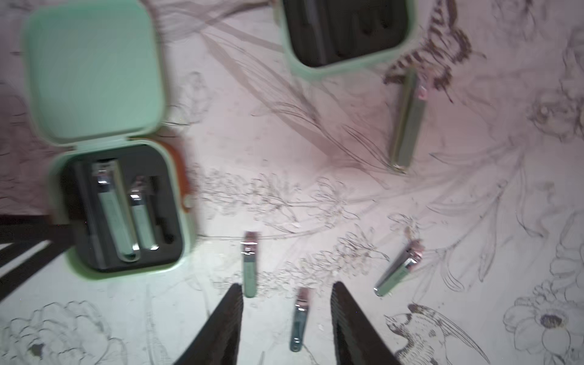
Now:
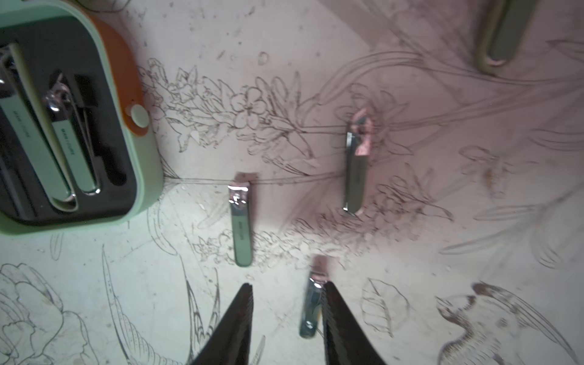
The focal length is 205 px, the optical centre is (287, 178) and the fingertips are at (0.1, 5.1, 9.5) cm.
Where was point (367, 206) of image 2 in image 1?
[333, 252]
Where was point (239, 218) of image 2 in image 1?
[248, 263]
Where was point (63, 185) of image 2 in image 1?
[130, 244]
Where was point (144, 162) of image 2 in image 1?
[189, 229]
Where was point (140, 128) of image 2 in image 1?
[188, 208]
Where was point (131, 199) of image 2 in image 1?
[178, 252]
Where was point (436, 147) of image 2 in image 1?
[373, 214]
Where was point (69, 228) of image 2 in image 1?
[132, 274]
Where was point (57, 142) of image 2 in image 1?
[132, 217]
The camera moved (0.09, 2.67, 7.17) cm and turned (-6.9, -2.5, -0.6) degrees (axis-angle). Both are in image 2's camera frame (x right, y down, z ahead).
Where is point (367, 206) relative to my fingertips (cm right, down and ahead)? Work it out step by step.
In image 1: (333, 252)
Lens distortion: small
Without the rotation = (333, 252) rotated by (6.9, 2.5, 0.6) degrees = (340, 226)
Disparity in x = 340 - 367 = -27 px
Pixels from centre = 340 - 287 = 53 px
Depth = (focal length · move right - pixels from centre · move ahead) / disparity = (205 · 0.09 - 53 · 7.17) / (-27) = (18.45 - 380.01) / (-27) = -361.56 / (-27) = 13.4 cm
Right of the camera = (x - centre x) · depth / focal length = (367 - 287) · 13.4 / 205 = 5.2 cm
Down from the camera = (y - centre y) · depth / focal length = (206 - 178) · 13.4 / 205 = 1.8 cm
From the fingertips = (right, down, depth) - fingertips = (5.2, 1.8, 13.4) - (0.1, 5.1, 9.5) = (5.1, -3.3, 3.9) cm
Between the fingers? no
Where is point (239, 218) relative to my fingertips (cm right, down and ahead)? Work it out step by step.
In image 1: (248, 263)
Lens distortion: small
Without the rotation = (248, 263) rotated by (6.9, 2.5, 0.6) degrees = (258, 234)
Disparity in x = 258 - 239 = 19 px
Pixels from centre = 258 - 287 = -29 px
Depth = (focal length · move right - pixels from centre · move ahead) / disparity = (205 · 0.09 - (-29) · 7.17) / 19 = (18.45 - (-207.93)) / 19 = 226.38 / 19 = 11.9 cm
Right of the camera = (x - centre x) · depth / focal length = (239 - 287) · 11.9 / 205 = -2.8 cm
Down from the camera = (y - centre y) · depth / focal length = (218 - 178) · 11.9 / 205 = 2.3 cm
From the fingertips = (right, down, depth) - fingertips = (-2.8, 2.3, 11.9) - (0.1, 5.1, 9.5) = (-2.9, -2.8, 2.4) cm
Between the fingers? no
